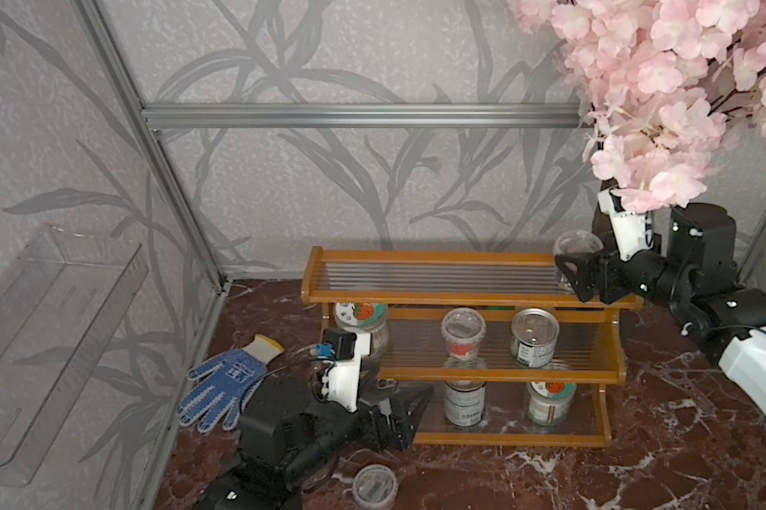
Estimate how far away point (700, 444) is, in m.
0.977
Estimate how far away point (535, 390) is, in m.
0.924
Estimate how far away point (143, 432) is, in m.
1.006
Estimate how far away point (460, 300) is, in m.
0.804
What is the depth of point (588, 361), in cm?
104.8
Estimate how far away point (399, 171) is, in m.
1.075
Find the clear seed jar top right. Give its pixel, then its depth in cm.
(571, 241), 80.1 cm
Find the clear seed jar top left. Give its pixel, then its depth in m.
(375, 484), 0.866 m
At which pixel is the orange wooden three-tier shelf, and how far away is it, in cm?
(509, 353), 89.4 cm
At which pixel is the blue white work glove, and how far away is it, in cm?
(229, 376), 106.1 cm
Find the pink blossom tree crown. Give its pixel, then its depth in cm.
(677, 53), 47.4 cm
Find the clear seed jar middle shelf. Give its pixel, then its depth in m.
(463, 327), 0.868 m
